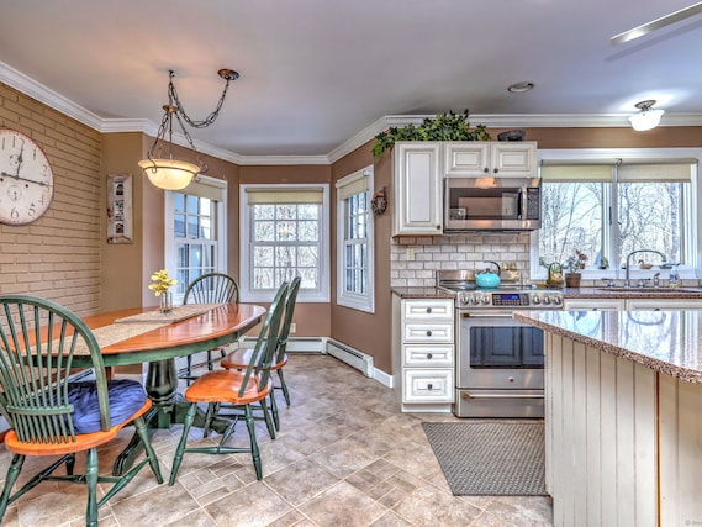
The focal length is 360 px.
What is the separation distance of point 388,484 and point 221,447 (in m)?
0.92

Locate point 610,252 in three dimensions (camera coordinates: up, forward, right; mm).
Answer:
(102, 3305, 2401)

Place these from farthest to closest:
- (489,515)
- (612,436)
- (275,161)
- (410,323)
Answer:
1. (275,161)
2. (410,323)
3. (489,515)
4. (612,436)

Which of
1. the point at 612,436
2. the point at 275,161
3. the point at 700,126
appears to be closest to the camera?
the point at 612,436

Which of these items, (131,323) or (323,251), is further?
(323,251)

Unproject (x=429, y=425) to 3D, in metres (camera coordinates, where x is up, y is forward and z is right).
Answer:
(-1.13, 2.52, 0.55)

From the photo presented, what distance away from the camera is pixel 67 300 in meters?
3.02

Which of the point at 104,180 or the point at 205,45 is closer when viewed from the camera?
the point at 205,45

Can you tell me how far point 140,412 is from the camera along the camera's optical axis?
5.44ft

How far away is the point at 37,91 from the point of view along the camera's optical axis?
268cm

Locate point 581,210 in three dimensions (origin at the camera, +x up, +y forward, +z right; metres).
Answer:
(0.49, 3.34, 2.16)

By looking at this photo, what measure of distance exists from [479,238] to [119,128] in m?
3.44

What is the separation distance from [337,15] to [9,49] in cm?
205

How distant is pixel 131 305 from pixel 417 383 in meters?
2.63

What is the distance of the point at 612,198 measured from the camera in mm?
3303

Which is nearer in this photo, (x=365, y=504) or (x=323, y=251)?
(x=365, y=504)

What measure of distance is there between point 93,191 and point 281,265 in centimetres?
201

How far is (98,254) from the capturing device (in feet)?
11.0

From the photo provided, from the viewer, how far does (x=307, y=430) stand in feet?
7.96

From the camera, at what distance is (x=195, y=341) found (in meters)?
1.76

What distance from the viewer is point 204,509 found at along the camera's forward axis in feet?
5.47

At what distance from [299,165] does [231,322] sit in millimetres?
2711

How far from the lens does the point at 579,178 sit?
3281mm
